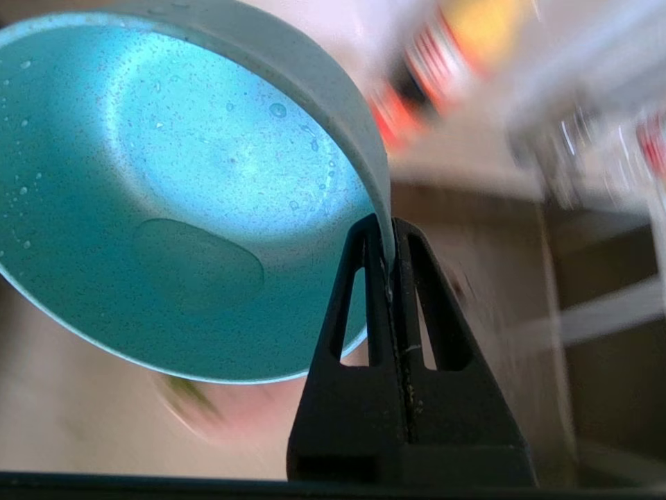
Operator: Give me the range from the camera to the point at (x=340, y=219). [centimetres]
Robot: approximately 16.6 centimetres
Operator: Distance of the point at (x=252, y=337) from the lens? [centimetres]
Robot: approximately 16.4 centimetres
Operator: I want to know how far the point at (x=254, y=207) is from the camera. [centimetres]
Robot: approximately 17.5 centimetres
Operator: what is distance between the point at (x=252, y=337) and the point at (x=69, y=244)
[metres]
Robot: approximately 0.068 metres
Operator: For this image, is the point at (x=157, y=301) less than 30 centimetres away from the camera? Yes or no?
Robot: yes
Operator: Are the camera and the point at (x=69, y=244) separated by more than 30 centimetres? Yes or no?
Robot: no
